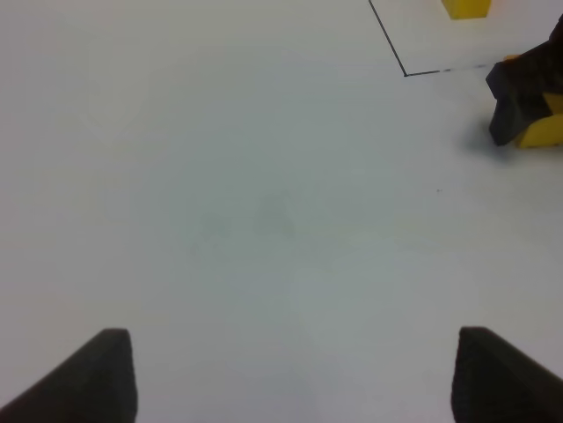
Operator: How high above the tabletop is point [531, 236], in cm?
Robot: It's 0.0 centimeters up.
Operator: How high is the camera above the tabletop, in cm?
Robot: The camera is at 35.4 centimeters.
